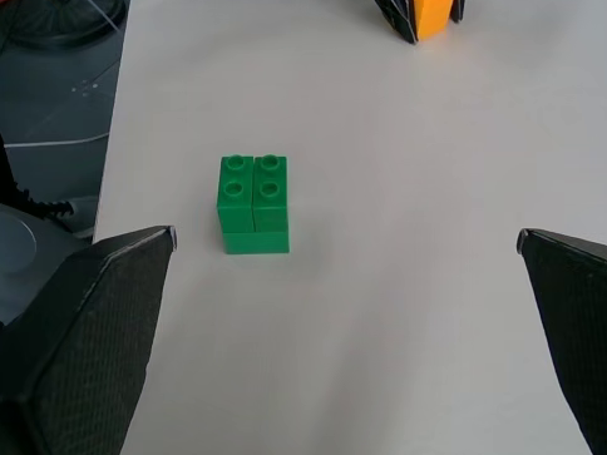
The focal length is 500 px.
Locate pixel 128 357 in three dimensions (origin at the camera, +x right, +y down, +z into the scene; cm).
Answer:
(-2.7, 2.0, 7.9)

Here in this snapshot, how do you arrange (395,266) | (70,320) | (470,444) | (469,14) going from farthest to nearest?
(469,14), (395,266), (470,444), (70,320)

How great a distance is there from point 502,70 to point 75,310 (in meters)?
0.326

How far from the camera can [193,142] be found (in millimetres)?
290

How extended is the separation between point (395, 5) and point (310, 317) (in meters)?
0.223

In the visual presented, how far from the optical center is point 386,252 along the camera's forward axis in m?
0.241

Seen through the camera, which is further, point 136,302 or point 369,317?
point 369,317

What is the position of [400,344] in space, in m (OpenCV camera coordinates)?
(0.042, 0.050, 0.213)

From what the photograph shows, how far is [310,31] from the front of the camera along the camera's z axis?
35.1 centimetres

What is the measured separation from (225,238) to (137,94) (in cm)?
14.4

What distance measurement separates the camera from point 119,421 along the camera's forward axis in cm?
7.5

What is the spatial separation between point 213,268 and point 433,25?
0.765ft

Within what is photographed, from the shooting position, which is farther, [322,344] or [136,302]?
[322,344]

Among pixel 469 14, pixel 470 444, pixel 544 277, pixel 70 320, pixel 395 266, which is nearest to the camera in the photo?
pixel 70 320

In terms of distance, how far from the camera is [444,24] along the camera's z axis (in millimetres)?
345

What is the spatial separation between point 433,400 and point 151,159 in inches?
7.66

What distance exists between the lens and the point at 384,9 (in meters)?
0.337

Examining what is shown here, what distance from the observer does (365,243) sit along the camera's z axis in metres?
0.245

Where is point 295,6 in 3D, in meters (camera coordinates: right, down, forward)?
(-0.006, -0.168, 0.370)

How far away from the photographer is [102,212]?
0.848ft

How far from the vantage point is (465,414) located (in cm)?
19.5

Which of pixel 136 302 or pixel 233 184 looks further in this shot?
pixel 233 184

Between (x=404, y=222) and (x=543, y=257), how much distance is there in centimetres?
16.0
